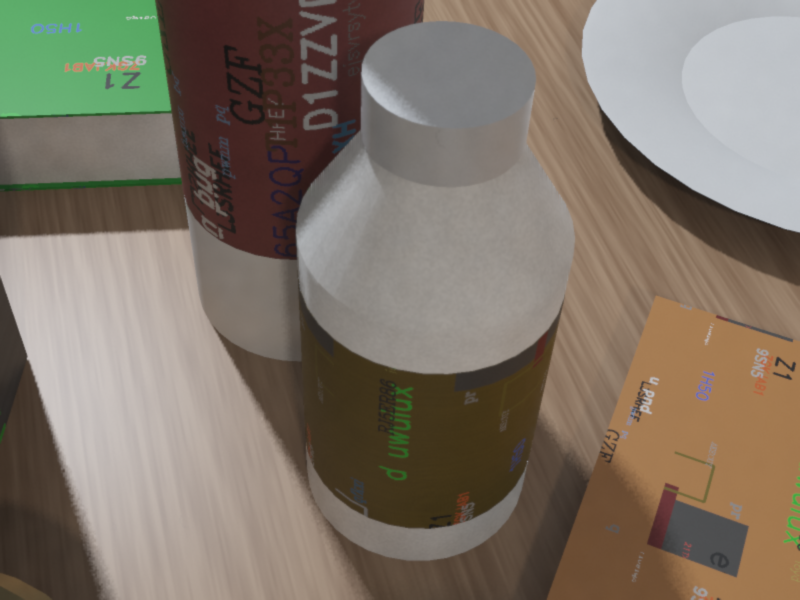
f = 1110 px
Q: What's the depth to the bottle at <430, 296>?
A: 19.9 cm
Q: Estimate the real-world distance between pixel <67, 459> and the bottle at <430, 296>.
A: 12.6 cm
Q: How far from the camera would you say pixel <67, 459> is?
A: 27.9 cm
Q: I want to know how far pixel <30, 82> is from the camera.
A: 33.2 cm
Q: What distance is pixel <27, 594> from the camera at?
A: 21.9 cm
Q: Give the 3D distance separating pixel <30, 82> and pixel <291, 428>.
A: 13.5 cm
Q: How far from the camera would you say pixel <407, 511> is?
A: 24.7 cm
